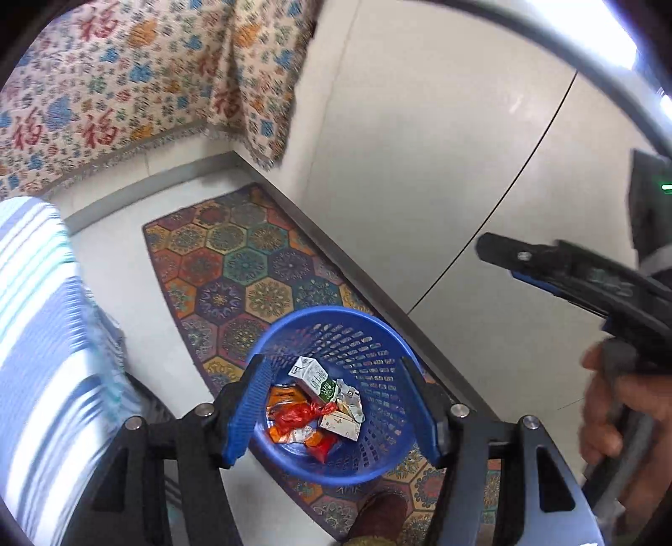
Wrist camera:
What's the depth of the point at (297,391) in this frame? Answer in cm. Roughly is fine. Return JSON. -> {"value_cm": 48}
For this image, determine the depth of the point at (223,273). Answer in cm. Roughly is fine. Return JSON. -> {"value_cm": 67}
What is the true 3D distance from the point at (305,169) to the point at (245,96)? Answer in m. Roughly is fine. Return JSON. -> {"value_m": 0.30}
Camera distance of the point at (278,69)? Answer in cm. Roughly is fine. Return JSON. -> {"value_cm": 45}
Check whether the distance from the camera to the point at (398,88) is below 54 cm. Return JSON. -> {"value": true}
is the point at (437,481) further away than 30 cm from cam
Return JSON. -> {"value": true}
